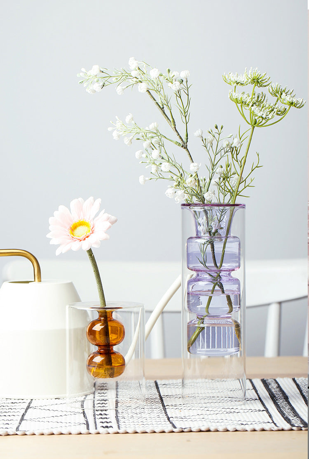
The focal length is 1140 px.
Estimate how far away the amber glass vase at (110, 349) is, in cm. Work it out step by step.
Endpoints: (80, 302), (80, 406)
Actual span ≈ 11.2 cm
Span in pixels = 406 - 302 = 104 px
Depth = focal length × actual span / span in pixels = 1140 × 11.2 / 104 = 122.8 cm
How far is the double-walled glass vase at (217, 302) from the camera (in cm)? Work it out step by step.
Endpoints: (213, 204), (214, 399)
Actual span ≈ 20.8 cm
Span in pixels = √((214 - 213)² + (399 - 204)²) = 195 px
Depth = focal length × actual span / span in pixels = 1140 × 20.8 / 195 = 121.6 cm
